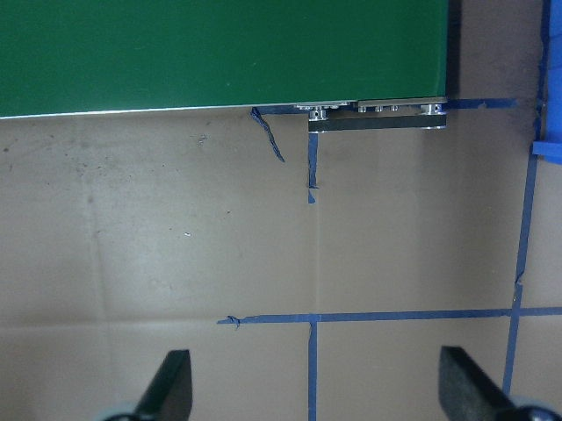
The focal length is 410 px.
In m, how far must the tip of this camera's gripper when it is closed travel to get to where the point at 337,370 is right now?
0.367

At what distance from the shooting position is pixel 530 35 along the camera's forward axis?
0.414 m

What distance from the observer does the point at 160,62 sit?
1.156 ft

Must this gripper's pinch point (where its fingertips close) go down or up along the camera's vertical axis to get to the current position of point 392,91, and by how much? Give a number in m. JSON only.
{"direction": "up", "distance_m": 0.162}

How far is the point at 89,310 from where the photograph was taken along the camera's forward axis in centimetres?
47.9

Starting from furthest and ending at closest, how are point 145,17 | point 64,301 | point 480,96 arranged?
point 64,301
point 480,96
point 145,17

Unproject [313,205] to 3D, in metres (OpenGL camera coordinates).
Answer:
(0.034, 0.005, -0.452)

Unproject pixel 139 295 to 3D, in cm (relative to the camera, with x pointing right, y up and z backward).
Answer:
(-16.7, -9.8, -47.5)

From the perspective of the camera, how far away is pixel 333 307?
0.478m

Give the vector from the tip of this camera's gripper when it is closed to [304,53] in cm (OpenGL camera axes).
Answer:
(0.7, 19.3, -19.1)

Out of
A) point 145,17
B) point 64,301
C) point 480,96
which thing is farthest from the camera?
point 64,301

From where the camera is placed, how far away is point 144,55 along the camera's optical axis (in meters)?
0.351

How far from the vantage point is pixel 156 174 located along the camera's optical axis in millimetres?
444

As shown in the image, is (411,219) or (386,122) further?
(411,219)

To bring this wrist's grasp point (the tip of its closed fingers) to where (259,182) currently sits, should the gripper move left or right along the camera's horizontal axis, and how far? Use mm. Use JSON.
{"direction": "left", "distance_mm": 37}

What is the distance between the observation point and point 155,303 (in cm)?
47.7

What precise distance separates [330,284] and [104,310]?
266mm

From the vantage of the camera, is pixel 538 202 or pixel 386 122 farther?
pixel 538 202

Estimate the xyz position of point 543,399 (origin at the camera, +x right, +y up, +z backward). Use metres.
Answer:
(0.325, -0.237, -0.506)

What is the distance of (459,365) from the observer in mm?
129

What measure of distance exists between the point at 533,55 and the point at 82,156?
48.6 centimetres

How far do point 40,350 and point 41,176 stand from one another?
0.212 meters

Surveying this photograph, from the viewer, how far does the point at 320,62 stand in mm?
353

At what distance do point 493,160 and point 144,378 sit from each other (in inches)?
18.83

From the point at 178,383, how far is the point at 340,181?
342mm

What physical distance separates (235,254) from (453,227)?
247 millimetres
